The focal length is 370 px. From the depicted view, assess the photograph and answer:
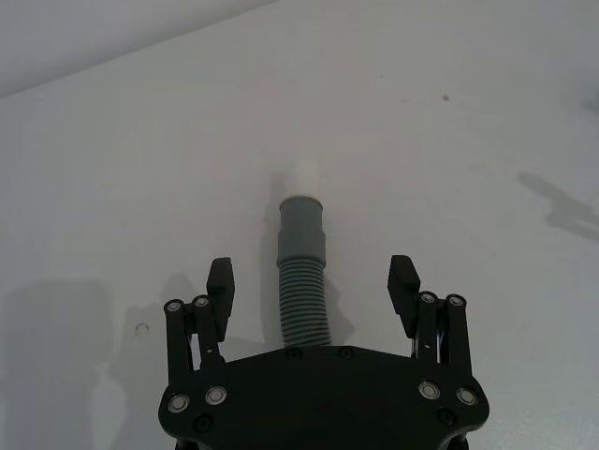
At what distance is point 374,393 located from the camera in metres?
0.11

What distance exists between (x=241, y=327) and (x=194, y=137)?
14.1 centimetres

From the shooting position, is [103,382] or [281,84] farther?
[281,84]

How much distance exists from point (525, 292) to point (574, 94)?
18.8 cm

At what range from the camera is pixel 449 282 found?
0.722 feet

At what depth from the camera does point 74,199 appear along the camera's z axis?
0.24 m

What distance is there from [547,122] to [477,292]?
0.531ft

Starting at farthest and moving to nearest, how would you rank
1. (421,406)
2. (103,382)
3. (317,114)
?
1. (317,114)
2. (103,382)
3. (421,406)

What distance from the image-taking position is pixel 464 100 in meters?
0.29

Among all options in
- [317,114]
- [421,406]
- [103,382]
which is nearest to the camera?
[421,406]

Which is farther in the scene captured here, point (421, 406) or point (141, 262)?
point (141, 262)

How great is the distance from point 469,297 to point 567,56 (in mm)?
254

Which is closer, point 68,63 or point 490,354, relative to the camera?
point 490,354

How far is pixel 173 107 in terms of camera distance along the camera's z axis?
27.7 cm

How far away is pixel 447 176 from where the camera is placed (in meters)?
0.26

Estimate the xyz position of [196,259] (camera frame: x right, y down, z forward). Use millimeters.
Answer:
(-62, 20, 223)

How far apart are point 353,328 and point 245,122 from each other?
0.17 meters

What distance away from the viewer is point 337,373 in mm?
114

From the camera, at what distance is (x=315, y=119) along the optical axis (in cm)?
27.4

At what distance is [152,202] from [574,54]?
371 mm

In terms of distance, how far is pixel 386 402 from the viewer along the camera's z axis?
10.5 cm

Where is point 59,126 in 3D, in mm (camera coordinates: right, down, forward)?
(-176, -74, 268)

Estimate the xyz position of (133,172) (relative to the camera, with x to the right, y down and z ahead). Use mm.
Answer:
(-112, -36, 250)
